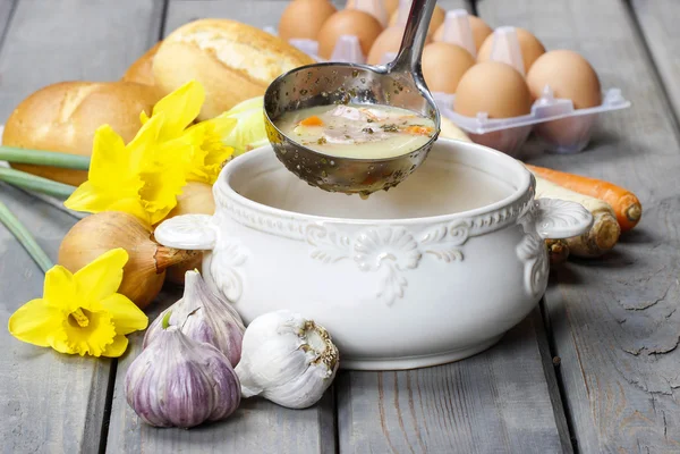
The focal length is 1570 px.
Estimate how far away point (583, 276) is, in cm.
87.9
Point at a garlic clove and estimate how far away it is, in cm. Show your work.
Location: (181, 383)
Edges: (126, 376), (239, 389)
Span in pixels = √((239 - 126)² + (389 - 376)²) = 114 px
Physical span ≈ 5.2 cm
Depth = focal length · physical span / span in pixels = 1570 · 5.2 / 114 = 71.6 cm
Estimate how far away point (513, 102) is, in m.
1.03
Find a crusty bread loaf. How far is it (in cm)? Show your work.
Location: (223, 61)
Edges: (153, 64), (313, 60)
Span in pixels = √((313 - 153)² + (64 - 60)²) = 160 px
Physical span ≈ 10.4 cm
Depth = focal length · physical span / span in pixels = 1570 · 10.4 / 160 = 102.0 cm
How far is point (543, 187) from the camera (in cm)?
94.3
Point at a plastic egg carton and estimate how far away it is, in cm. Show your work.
Location: (485, 128)
Edges: (268, 30), (591, 128)
Span in pixels = √((591 - 268)² + (128 - 30)²) = 338 px
Physical span ≈ 22.8 cm
Depth = focal length · physical span / span in pixels = 1570 · 22.8 / 338 = 105.9 cm
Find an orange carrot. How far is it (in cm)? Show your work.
Location: (598, 191)
Edges: (527, 165), (642, 215)
Span in pixels = √((642 - 527)² + (215 - 165)²) = 125 px
Physical span ≈ 7.5 cm
Depth = focal length · physical span / span in pixels = 1570 · 7.5 / 125 = 94.2 cm
